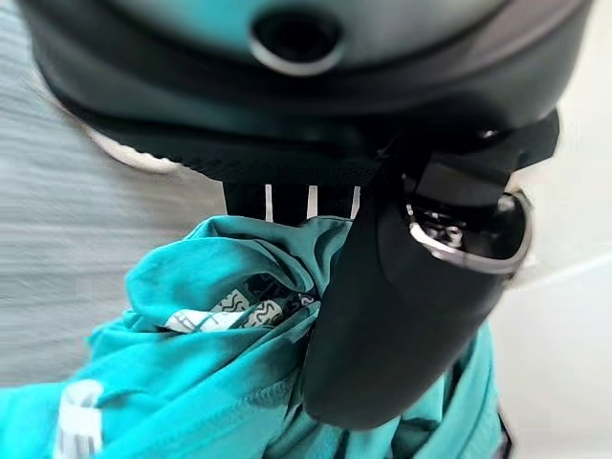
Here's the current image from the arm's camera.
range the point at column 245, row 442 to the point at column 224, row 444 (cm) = 0.6
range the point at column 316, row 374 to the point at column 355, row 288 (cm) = 3.3
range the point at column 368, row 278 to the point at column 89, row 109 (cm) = 6.7
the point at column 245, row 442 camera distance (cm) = 8.9
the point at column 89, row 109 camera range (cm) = 5.7
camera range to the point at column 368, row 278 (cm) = 6.8
